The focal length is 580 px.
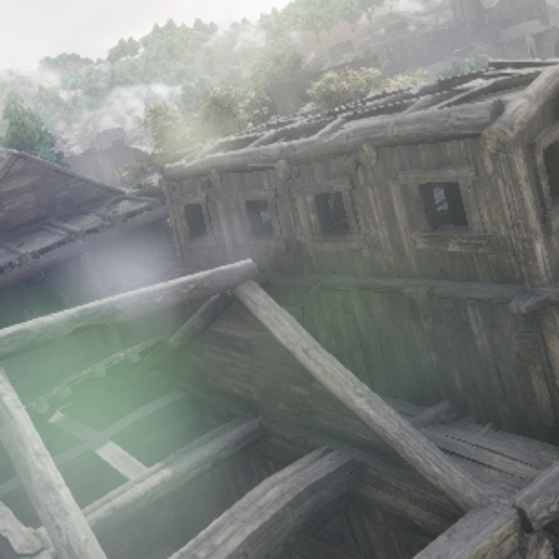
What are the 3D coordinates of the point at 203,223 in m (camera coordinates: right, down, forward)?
(-2.25, -1.66, 16.59)

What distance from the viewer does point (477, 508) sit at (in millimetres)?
8447

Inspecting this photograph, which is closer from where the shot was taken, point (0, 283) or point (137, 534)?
point (137, 534)

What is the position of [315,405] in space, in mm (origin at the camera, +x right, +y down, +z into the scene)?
(490, 1999, 10339)

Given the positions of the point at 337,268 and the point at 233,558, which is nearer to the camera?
the point at 233,558

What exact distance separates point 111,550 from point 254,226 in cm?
869

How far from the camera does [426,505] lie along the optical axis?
912 cm

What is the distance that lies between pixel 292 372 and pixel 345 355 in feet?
10.0

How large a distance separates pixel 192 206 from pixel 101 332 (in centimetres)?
1096

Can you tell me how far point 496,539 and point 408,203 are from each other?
5.26m

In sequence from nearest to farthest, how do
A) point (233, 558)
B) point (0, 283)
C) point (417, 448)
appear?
point (233, 558) → point (417, 448) → point (0, 283)

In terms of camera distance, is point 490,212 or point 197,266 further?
point 197,266

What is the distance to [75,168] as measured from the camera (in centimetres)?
6337

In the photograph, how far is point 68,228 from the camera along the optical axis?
69.6ft

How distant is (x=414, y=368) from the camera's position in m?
12.3

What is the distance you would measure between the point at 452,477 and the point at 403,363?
3.85 m

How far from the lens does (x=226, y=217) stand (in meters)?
14.4

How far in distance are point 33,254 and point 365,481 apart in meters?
14.7

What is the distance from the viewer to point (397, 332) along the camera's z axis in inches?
480

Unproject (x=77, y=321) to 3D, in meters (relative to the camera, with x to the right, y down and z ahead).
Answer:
(-3.20, 0.66, 8.92)

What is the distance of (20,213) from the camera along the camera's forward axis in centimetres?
2166

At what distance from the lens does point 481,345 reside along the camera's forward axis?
11.1 m

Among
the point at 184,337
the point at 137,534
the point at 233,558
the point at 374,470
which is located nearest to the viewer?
the point at 233,558
